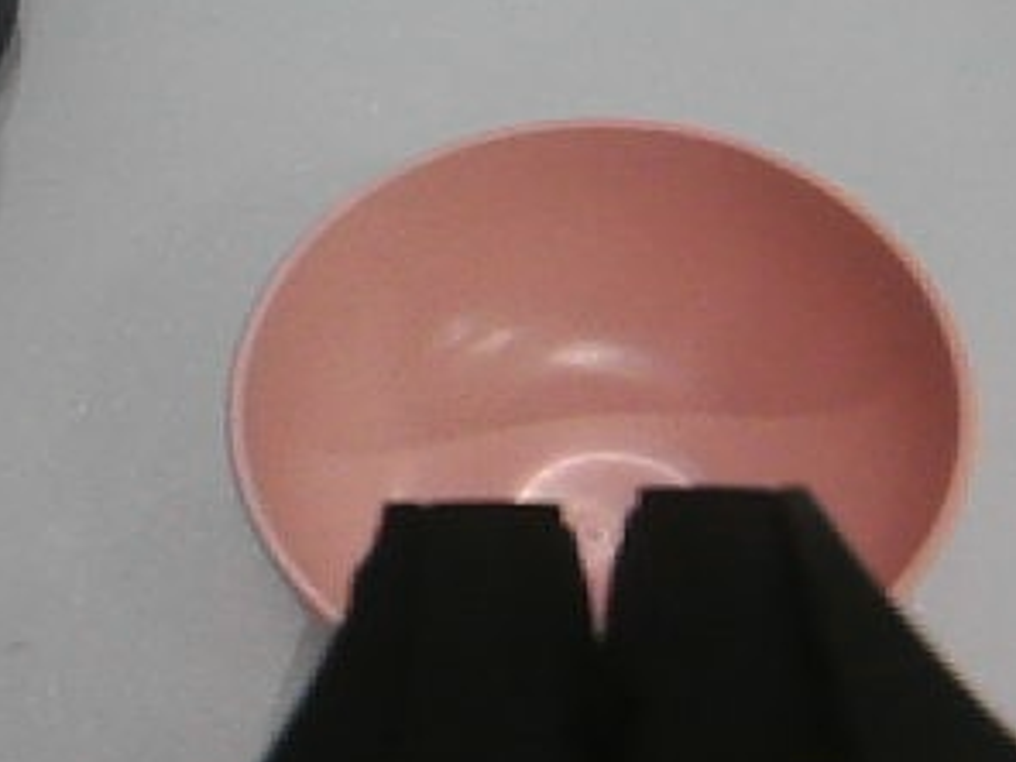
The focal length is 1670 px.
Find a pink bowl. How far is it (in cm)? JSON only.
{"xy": [564, 314], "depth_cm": 39.2}
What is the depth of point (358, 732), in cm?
8.6
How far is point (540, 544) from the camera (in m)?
0.104
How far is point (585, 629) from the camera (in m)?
0.099
